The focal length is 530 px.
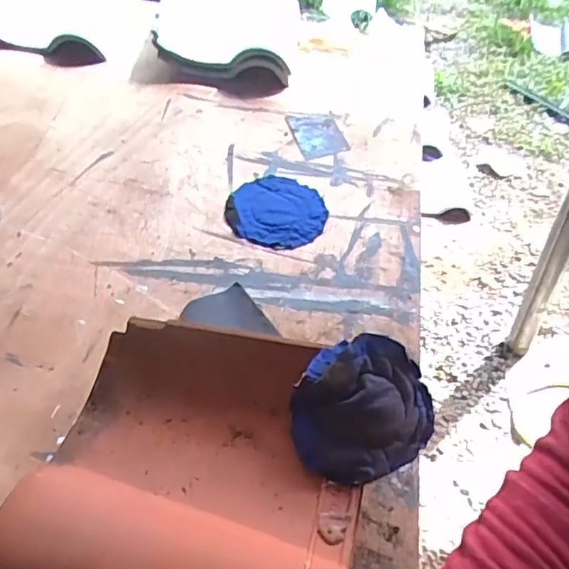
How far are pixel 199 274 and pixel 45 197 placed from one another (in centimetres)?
32.9

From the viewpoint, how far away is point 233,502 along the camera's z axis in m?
0.528

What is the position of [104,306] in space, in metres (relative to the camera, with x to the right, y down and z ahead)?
(-0.255, 0.031, 0.754)

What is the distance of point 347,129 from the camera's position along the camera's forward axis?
1023 millimetres

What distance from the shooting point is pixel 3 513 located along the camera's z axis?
48.9cm

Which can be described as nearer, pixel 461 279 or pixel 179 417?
pixel 179 417

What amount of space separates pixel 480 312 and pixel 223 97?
1.109 meters

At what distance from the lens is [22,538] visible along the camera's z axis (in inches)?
18.68

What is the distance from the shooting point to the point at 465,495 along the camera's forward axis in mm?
1337

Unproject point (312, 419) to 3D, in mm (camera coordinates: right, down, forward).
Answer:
(29, 138, 548)

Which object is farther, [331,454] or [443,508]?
[443,508]

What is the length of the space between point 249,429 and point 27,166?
2.138 ft

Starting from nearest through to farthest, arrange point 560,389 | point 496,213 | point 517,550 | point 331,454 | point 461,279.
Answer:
point 517,550 < point 331,454 < point 560,389 < point 461,279 < point 496,213

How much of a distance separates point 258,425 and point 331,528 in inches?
5.01

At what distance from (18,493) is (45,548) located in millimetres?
64

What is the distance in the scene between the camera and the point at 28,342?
70.7 cm

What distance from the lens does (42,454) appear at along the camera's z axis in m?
0.608

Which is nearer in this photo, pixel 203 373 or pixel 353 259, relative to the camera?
pixel 203 373

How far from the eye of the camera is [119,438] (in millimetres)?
576

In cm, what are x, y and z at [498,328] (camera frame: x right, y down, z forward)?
(68.1, 14.1, 169.6)

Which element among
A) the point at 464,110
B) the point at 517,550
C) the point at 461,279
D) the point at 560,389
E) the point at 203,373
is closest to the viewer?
the point at 517,550

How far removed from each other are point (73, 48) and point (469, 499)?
4.635 feet

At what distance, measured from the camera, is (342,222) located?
879 millimetres
